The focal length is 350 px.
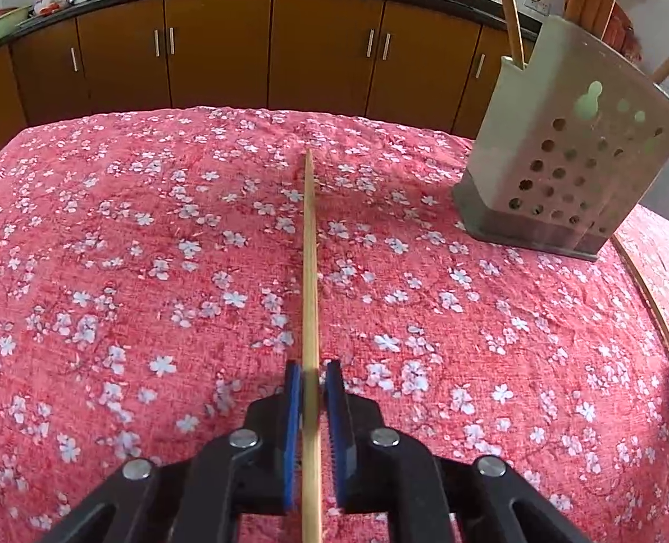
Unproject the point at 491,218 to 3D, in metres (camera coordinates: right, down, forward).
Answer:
(0.096, -0.033, 0.194)

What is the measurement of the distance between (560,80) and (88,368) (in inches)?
9.78

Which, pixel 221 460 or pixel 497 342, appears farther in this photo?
pixel 497 342

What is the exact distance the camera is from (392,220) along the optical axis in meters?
0.201

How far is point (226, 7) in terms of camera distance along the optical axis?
0.869 m

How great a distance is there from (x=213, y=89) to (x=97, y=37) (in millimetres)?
533

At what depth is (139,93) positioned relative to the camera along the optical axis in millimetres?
1047

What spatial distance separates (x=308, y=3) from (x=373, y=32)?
248 millimetres

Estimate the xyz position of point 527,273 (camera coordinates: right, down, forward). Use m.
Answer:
(0.120, 0.000, 0.191)

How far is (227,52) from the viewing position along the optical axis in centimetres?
100.0

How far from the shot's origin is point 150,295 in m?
0.142

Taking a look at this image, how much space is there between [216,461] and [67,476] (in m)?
0.083

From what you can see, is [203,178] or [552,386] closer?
[552,386]

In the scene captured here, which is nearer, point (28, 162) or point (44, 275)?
point (44, 275)

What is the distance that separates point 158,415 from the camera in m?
0.108

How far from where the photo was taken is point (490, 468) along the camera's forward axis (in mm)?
62

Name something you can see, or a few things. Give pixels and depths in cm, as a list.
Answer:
- red floral tablecloth (88, 287): 13.8 cm

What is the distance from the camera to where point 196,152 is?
22.3 cm
